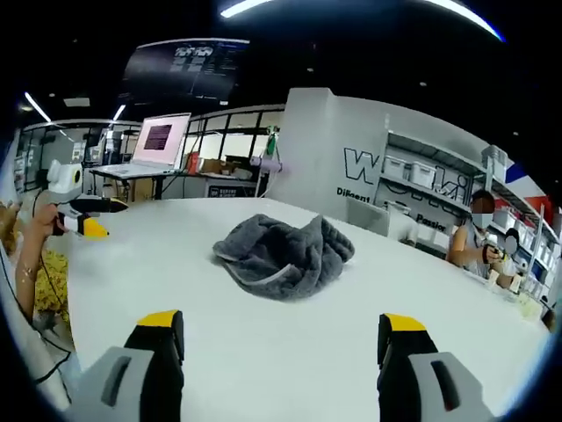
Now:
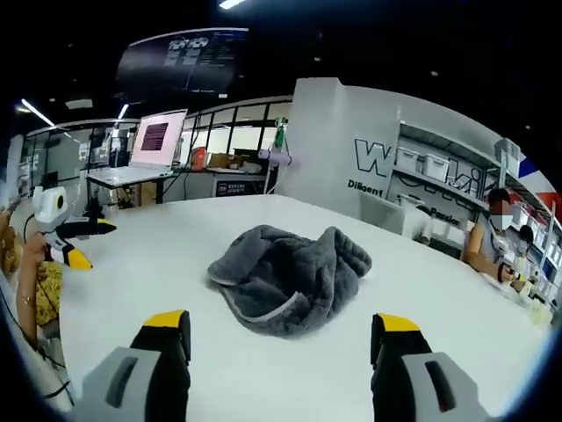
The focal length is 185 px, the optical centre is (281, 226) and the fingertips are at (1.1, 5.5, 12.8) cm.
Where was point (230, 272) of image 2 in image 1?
[233, 250]
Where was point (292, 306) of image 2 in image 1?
[286, 273]
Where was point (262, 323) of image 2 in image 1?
[261, 285]
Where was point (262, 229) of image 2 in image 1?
[259, 217]
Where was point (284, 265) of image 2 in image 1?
[278, 247]
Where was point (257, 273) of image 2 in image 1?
[255, 253]
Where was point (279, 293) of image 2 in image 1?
[274, 268]
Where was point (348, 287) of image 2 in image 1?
[333, 267]
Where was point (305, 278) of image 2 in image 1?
[296, 256]
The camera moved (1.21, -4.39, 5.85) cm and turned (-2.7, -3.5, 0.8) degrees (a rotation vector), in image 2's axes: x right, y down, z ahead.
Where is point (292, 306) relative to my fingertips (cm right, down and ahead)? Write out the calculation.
In image 1: (286, 273)
Lens distortion: too large to triangulate
Estimated depth: about 22.8 cm
Right of the camera: about 1.4 cm
Down from the camera: about 10.6 cm
From the fingertips = (right, down, depth) - fingertips = (1.4, 10.6, 22.8) - (1.1, 5.5, 12.8) = (0.3, 5.1, 10.0) cm
Between the fingers? no
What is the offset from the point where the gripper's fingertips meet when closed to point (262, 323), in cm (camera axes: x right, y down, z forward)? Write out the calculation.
In image 1: (261, 285)
Lens distortion: too large to triangulate
Estimated depth: about 21.2 cm
Right of the camera: about -2.5 cm
Down from the camera: about 12.3 cm
From the fingertips = (right, down, depth) - fingertips = (-2.5, 12.3, 21.2) - (1.1, 5.5, 12.8) = (-3.6, 6.8, 8.4) cm
Between the fingers? no
